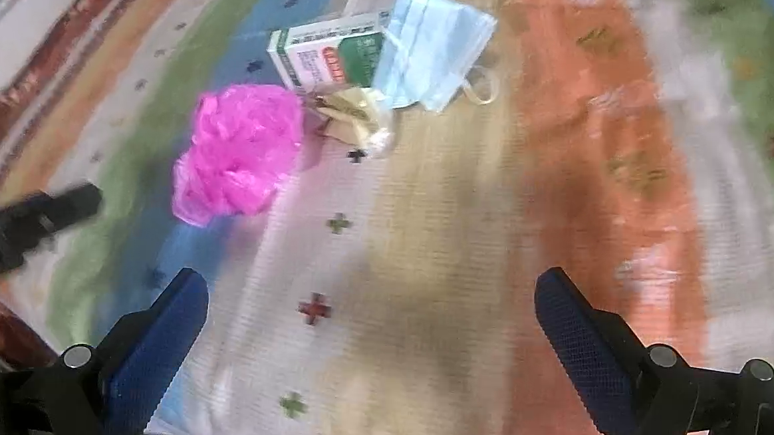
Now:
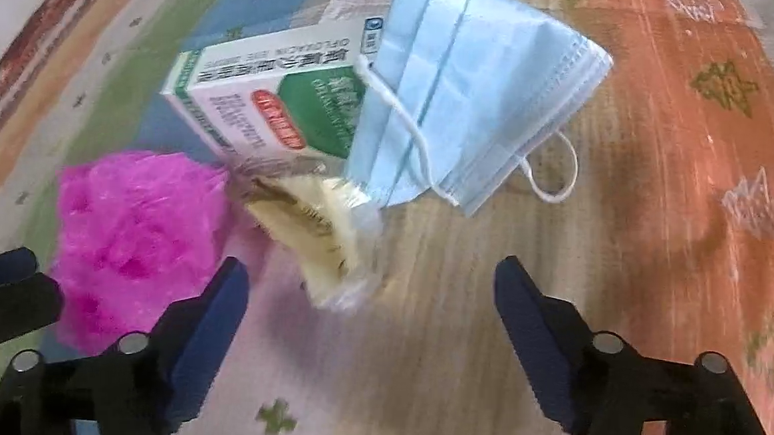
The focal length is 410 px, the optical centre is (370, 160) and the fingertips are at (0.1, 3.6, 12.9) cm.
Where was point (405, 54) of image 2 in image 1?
[402, 25]
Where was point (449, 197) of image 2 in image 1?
[426, 104]
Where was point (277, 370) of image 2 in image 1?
[336, 199]
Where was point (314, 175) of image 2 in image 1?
[358, 87]
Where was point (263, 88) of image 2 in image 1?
[330, 46]
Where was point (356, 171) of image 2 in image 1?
[378, 85]
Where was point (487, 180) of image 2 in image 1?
[445, 92]
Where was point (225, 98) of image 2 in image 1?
[306, 52]
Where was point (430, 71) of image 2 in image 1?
[413, 32]
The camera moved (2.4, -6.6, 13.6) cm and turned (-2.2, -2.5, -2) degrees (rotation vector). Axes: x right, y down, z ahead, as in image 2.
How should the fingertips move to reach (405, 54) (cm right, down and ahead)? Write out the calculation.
Match in image 1: (402, 25)
Lens distortion: too large to triangulate
Depth by eye ~ 11.6 cm
Right of the camera = (x - centre x) * depth / focal length = (405 - 370) * 11.6 / 410 = 1.0 cm
Down from the camera = (y - centre y) * depth / focal length = (54 - 160) * 11.6 / 410 = -3.0 cm
Offset = (right, down, depth) - fingertips = (1.0, -3.0, 11.6) - (0.1, 3.6, 12.9) = (0.9, -6.6, -1.3) cm
Would the fingertips close on that exact spot? no
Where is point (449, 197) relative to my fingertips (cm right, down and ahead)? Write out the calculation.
Match in image 1: (426, 104)
Lens distortion: small
With the camera's turn undone = (426, 104) rotated by (2.2, 2.5, 2) degrees = (447, 90)
Shift in y = 90 - 197 = -107 px
Pixels from centre = 90 - 160 = -70 px
Depth = (focal length * move down - pixels from centre * move ahead) / shift = (410 * (-6.6) - (-70) * 13.6) / (-107) = (-2706 - (-952)) / (-107) = -1754 / (-107) = 16.4 cm
Right of the camera = (x - centre x) * depth / focal length = (449 - 370) * 16.4 / 410 = 3.2 cm
Down from the camera = (y - centre y) * depth / focal length = (197 - 160) * 16.4 / 410 = 1.5 cm
Offset = (right, down, depth) - fingertips = (3.2, 1.5, 16.4) - (0.1, 3.6, 12.9) = (3.1, -2.1, 3.5) cm
Would the fingertips close on that exact spot? no
